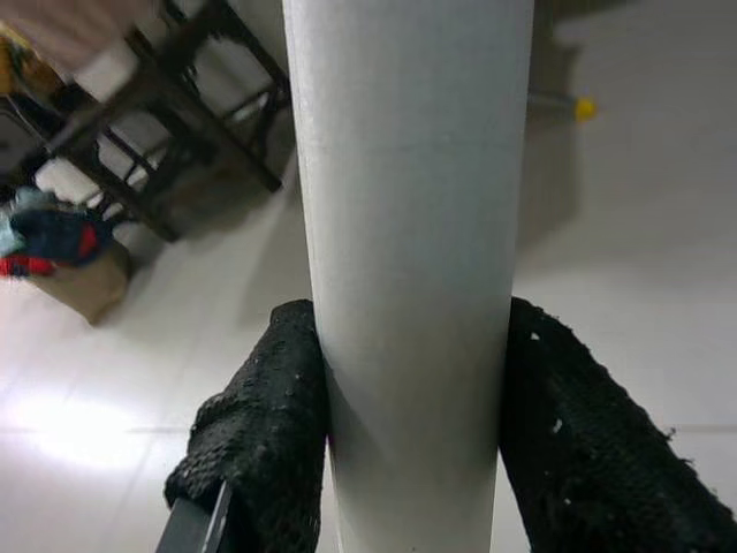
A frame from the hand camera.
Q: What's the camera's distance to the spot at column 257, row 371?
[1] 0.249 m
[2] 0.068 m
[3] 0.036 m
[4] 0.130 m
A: [2] 0.068 m
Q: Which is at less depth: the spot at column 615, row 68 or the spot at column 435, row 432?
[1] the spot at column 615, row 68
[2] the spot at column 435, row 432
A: [2] the spot at column 435, row 432
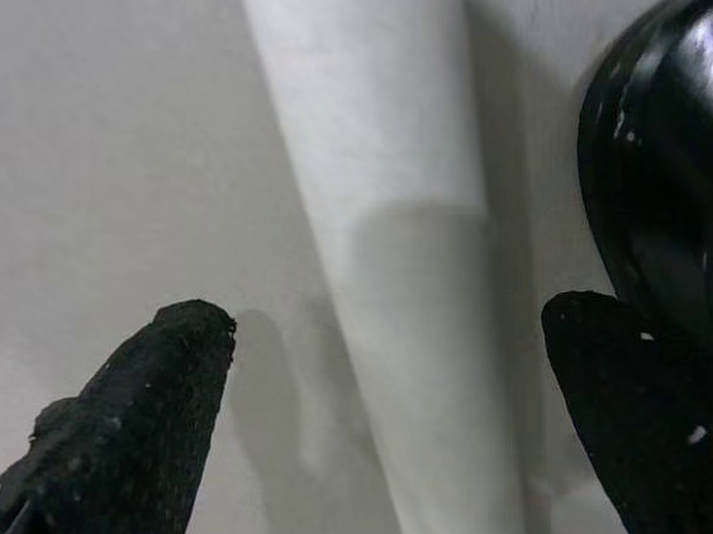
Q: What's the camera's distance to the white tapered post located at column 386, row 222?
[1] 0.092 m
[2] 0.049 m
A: [1] 0.092 m
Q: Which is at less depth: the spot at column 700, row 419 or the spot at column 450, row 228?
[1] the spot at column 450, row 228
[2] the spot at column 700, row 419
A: [2] the spot at column 700, row 419
